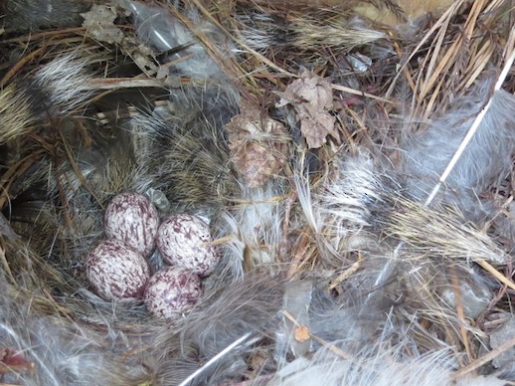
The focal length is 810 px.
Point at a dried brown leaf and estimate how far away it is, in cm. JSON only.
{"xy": [311, 107], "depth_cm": 30.9}
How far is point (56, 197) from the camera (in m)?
0.320
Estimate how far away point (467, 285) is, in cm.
27.7
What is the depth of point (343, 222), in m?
0.295
